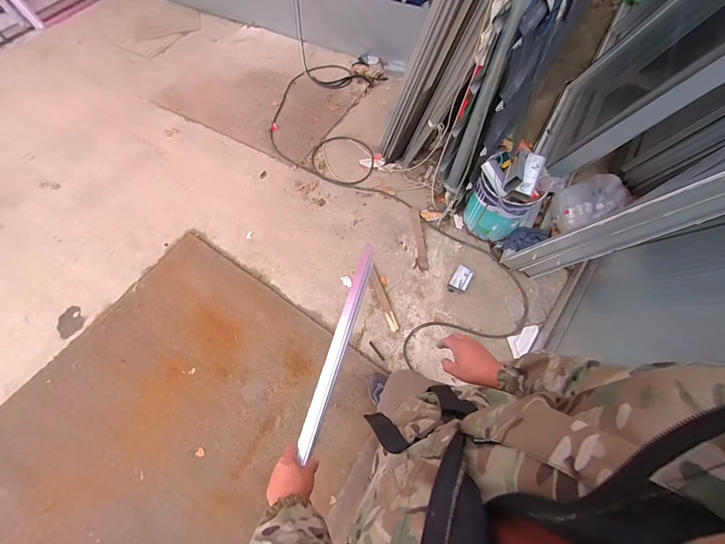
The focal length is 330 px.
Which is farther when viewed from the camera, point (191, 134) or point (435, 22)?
point (191, 134)

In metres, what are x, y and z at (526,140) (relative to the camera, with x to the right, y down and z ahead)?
(1.109, -0.886, 2.263)

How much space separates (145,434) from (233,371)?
0.420 meters

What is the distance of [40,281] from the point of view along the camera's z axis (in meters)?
1.719

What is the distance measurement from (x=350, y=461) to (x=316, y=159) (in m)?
1.622

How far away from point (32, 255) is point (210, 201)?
3.116 ft

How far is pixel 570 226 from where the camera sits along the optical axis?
1678 millimetres

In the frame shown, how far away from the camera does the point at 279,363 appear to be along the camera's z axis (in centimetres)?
148.8

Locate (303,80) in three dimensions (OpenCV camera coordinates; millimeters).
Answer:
(-410, -1325, 2321)

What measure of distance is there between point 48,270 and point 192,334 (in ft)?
2.952

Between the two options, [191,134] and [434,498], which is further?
[191,134]

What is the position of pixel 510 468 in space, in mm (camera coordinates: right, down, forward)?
(115, 152, 260)

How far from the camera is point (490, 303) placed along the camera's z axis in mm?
1599

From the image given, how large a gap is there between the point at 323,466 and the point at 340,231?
110.3 cm

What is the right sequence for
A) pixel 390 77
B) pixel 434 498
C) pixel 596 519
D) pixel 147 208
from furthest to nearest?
1. pixel 390 77
2. pixel 147 208
3. pixel 434 498
4. pixel 596 519

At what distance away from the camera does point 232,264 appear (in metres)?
1.716

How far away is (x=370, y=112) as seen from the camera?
87.87 inches

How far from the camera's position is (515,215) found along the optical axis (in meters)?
1.524

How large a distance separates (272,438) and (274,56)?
8.085 feet

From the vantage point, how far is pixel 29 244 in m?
1.807

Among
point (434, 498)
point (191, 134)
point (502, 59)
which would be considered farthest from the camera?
point (191, 134)

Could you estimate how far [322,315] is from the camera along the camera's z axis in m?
1.582

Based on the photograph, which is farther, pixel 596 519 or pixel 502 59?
pixel 502 59
